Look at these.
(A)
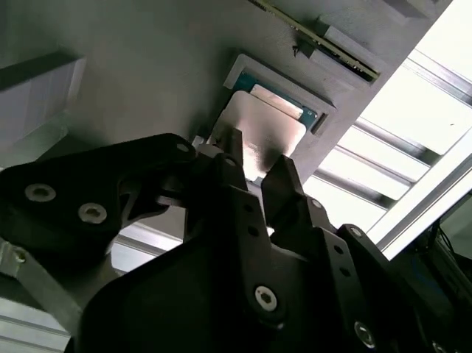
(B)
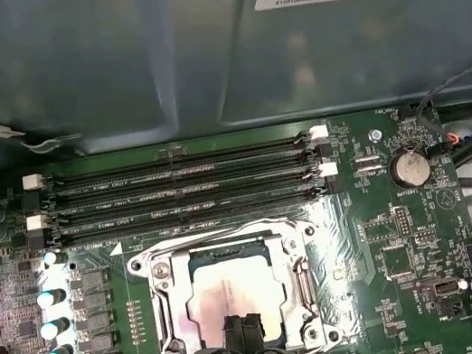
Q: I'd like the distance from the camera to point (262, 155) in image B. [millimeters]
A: 202 millimetres
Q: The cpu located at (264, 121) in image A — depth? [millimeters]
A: 148 millimetres
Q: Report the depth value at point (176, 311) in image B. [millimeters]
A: 176 millimetres
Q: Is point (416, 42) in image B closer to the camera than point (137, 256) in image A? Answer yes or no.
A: yes
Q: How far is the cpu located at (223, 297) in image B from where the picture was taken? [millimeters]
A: 178 millimetres
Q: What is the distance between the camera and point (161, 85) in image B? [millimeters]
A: 142 millimetres
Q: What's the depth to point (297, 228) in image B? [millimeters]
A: 194 millimetres
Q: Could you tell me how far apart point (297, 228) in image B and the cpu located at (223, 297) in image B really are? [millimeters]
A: 54 millimetres
